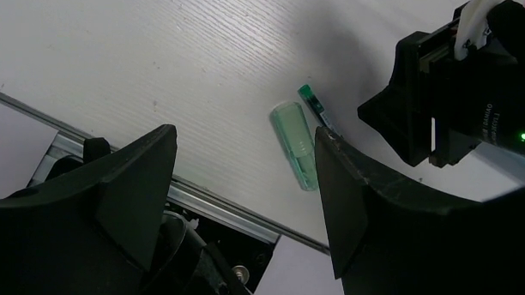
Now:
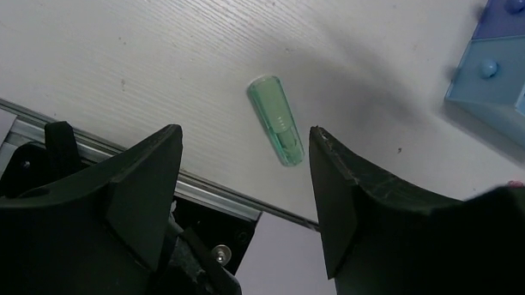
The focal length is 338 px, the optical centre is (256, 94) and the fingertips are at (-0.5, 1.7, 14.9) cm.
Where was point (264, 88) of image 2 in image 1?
[286, 113]
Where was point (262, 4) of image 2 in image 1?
[286, 34]
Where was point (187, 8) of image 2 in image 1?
[217, 36]
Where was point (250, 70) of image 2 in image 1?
[273, 96]
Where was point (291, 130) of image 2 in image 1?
[312, 155]
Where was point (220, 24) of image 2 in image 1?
[246, 52]
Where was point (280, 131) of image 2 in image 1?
[301, 156]
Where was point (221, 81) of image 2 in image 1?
[246, 106]
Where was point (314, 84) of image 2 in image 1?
[335, 111]
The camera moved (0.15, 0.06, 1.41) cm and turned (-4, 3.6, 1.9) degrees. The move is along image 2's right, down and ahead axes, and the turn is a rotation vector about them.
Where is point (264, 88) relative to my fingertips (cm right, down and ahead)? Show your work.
Match in image 1: (286, 113)
Lens distortion: small
With the camera's turn undone = (286, 113) rotated by (4, -3.6, -1.9) degrees = (265, 89)
Disparity in x = 265 - 264 = 1 px, too small to triangulate
Depth ~ 29.0 cm
Right of the camera = (x - centre x) * depth / focal length = (264 - 256) * 29.0 / 338 = 0.7 cm
Down from the camera = (y - centre y) * depth / focal length = (88 - 94) * 29.0 / 338 = -0.5 cm
From the fingertips = (right, down, depth) - fingertips = (0.7, -0.5, 29.0) - (-0.5, 1.7, 14.9) = (1.2, -2.2, 14.1) cm
Between the fingers? no
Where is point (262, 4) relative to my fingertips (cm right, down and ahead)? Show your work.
Match in image 1: (286, 34)
Lens distortion: small
With the camera's turn undone = (286, 34) rotated by (4, -3.6, -1.9) degrees = (263, 9)
Disparity in y = 9 - 4 = 5 px, too small to triangulate
Depth ~ 29.2 cm
Right of the camera = (x - centre x) * depth / focal length = (262 - 256) * 29.2 / 338 = 0.5 cm
Down from the camera = (y - centre y) * depth / focal length = (4 - 94) * 29.2 / 338 = -7.8 cm
From the fingertips = (right, down, depth) - fingertips = (0.5, -7.8, 29.2) - (-0.5, 1.7, 14.9) = (1.0, -9.5, 14.3) cm
Between the fingers? no
